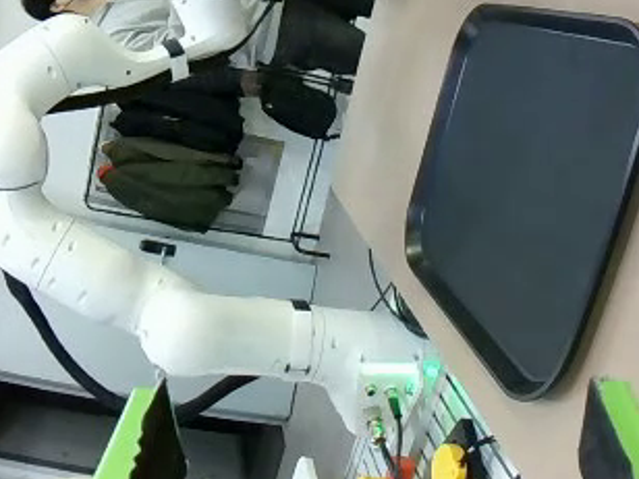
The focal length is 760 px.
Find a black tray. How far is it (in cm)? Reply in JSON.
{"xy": [548, 94], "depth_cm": 55.8}
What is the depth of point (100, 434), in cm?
531.1
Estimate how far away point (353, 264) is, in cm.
401.3
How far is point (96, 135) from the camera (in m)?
4.191
